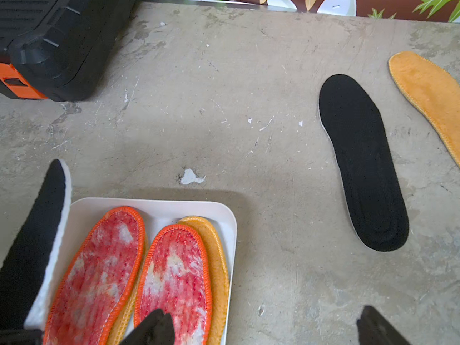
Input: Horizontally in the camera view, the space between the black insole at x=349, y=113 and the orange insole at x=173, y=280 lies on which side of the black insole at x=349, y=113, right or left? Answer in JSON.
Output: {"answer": "left"}
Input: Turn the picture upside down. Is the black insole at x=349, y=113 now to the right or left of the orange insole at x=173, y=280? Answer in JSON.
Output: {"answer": "left"}
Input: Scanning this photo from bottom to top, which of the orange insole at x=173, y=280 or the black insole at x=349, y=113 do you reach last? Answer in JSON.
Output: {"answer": "the black insole"}
